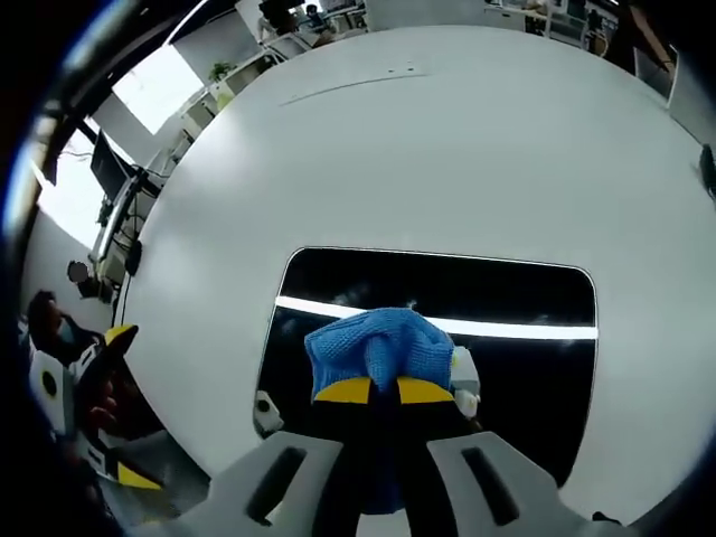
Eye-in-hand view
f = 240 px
Q1. Estimate the camera's range to point <186, 291>.
A1. ~230 mm

Q2. Based on this photo, what's the distance between the white table at <424, 145> and the blue cleaning cloth at <379, 347>?
A2. ~186 mm

Q3. Compare the depth of point <229, 388> and the white table at <424, 145>. Which is farther?
A3. the white table at <424, 145>

Q4. For the log: distance between point <186, 291> and point <425, 252>?
A4. ~281 mm

Q5. For this image, is the camera closer to point <425, 252> or not, when compared with the blue cleaning cloth at <379, 347>? Return a boolean.
A5. false

Q6. Give me the range from the camera to point <386, 340>.
A6. ~109 mm

Q7. Which has the larger depth value, point <402, 351> or point <219, 212>?
A7. point <219, 212>

